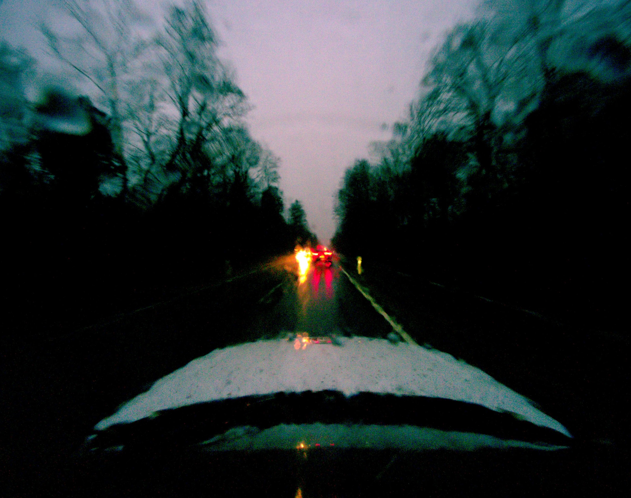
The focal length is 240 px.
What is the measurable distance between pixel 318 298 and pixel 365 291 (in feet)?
6.45

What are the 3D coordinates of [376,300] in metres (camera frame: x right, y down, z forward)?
(1.61, 1.49, 6.72)

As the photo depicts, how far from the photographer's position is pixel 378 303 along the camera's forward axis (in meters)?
6.51

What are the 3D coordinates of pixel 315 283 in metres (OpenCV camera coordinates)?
(-0.39, 3.11, 20.79)

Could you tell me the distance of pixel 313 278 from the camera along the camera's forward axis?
20927 millimetres

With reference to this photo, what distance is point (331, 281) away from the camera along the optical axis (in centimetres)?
2081

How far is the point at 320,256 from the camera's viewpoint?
21.0m

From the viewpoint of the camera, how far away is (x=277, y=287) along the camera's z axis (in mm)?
9596

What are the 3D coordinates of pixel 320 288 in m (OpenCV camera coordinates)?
(0.03, 3.53, 20.85)

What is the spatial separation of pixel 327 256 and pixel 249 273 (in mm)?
6984

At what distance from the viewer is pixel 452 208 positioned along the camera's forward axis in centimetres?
1632

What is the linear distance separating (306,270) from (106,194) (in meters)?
16.9

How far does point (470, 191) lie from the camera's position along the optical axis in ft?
49.7

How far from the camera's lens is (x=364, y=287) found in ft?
28.4

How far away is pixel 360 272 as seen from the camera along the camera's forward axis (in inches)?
590
